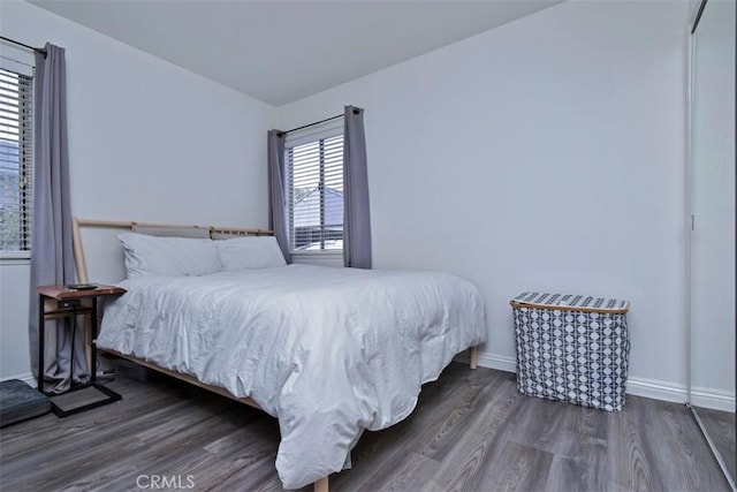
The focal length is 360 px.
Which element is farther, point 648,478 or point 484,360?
point 484,360

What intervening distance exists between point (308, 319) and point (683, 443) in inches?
66.3

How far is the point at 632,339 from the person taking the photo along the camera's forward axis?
207 centimetres

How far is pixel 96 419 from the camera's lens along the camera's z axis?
70.6 inches

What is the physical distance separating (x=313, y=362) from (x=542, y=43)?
2.47 metres

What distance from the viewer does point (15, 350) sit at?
219 cm

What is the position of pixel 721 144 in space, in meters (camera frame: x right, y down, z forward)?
(1.36, -0.39, 1.39)

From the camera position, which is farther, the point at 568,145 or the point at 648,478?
the point at 568,145

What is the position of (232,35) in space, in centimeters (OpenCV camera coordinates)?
(-99, -153, 262)

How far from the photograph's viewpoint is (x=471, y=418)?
5.85ft

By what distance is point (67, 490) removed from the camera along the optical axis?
4.13 ft

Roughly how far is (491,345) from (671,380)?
3.22ft

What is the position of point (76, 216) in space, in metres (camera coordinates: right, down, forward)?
(-1.98, -0.20, 2.44)

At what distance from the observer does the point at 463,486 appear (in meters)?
1.27

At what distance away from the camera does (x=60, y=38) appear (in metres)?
2.40

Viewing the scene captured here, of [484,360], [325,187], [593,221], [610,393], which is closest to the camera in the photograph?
[610,393]

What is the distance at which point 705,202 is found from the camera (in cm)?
163

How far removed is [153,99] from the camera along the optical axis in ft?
9.48

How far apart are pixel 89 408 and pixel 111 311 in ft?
1.81

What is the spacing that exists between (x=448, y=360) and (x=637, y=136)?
5.45 feet

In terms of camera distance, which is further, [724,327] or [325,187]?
[325,187]

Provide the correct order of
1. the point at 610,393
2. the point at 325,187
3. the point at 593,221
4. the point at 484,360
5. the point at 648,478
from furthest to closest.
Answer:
the point at 325,187 > the point at 484,360 > the point at 593,221 > the point at 610,393 > the point at 648,478

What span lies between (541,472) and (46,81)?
335 cm
